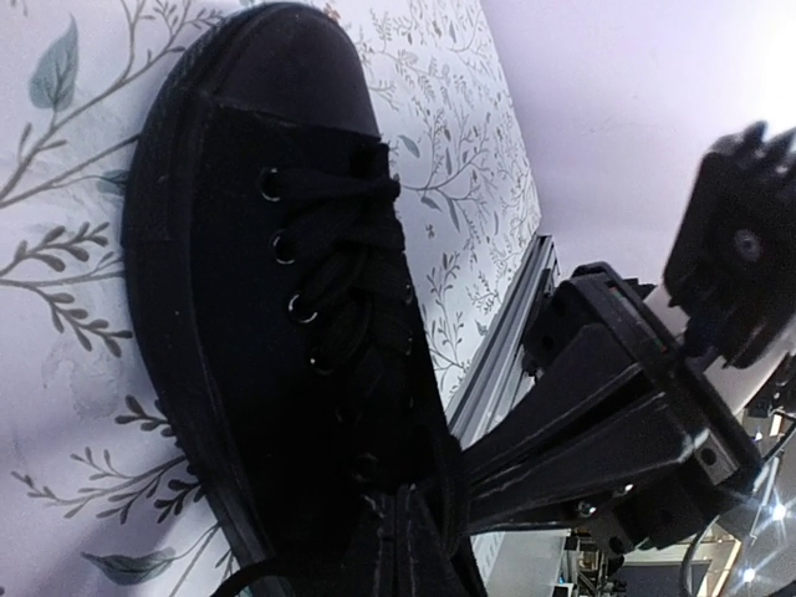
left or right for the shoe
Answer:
left
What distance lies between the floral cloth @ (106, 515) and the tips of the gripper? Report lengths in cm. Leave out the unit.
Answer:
7.6
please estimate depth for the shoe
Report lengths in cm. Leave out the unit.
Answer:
10.2
